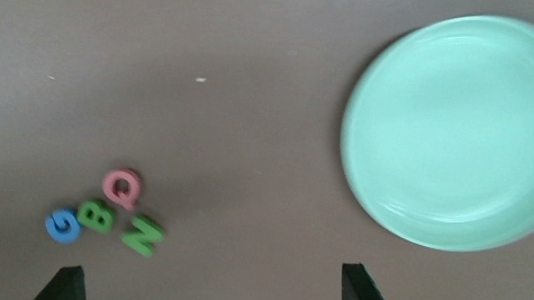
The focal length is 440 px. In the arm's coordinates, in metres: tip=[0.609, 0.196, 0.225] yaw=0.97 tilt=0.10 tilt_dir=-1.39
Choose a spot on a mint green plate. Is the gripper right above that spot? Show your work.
Mint green plate: pixel (470, 129)
Going straight down, the gripper lands at: (246, 133)
Error right in the image ≈ 0.194 m
Error up in the image ≈ 0.004 m
Image right, in the arm's axes = (cos(yaw), sin(yaw)) = (cos(0.97), sin(0.97)) = (0.565, 0.825)
Image up, in the arm's axes = (-sin(yaw), cos(yaw)) = (-0.825, 0.565)
Move = error right × image right + error up × image up = 0.194 × (0.565, 0.825) + 0.004 × (-0.825, 0.565) = (0.106, 0.162) m
Target = tip + move = (0.609, 0.196) + (0.106, 0.162) = (0.715, 0.358) m
Length of the move = √(0.106² + 0.162²) = 0.194 m
Lined up (within 0.02 m)? 0.194 ≥ 0.02, so no
